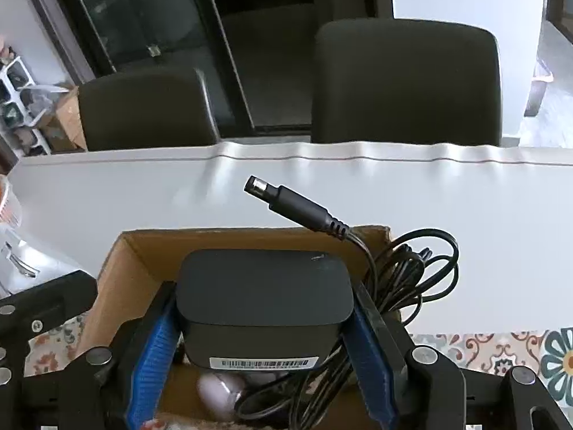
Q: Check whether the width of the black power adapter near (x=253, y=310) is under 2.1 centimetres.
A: Nope
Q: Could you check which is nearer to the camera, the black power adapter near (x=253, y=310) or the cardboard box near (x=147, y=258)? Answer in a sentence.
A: The black power adapter is closest.
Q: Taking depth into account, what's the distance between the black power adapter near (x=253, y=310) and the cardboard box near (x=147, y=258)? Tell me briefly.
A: About 25.5 centimetres apart.
